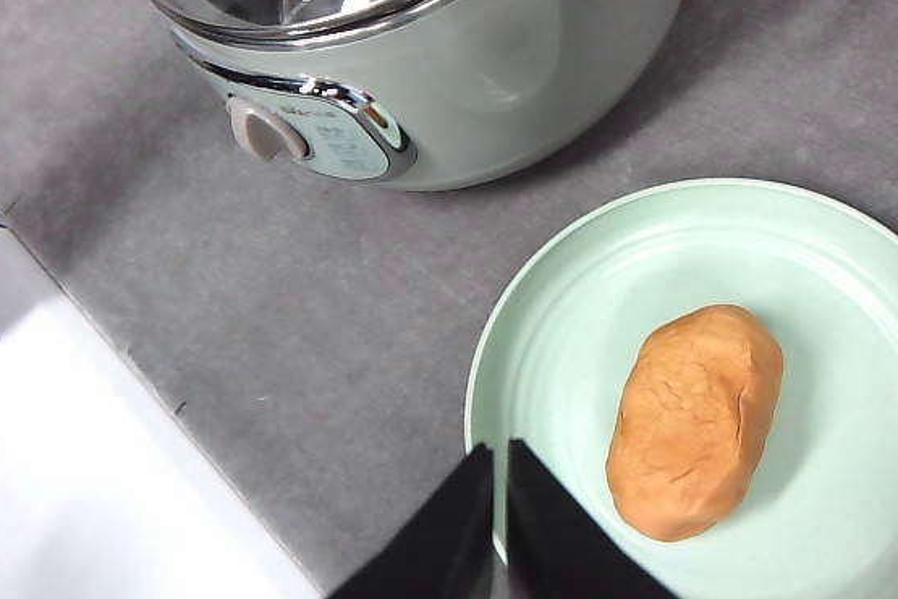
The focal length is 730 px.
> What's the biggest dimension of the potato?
4 inches
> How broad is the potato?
2 inches
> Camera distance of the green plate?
12 inches
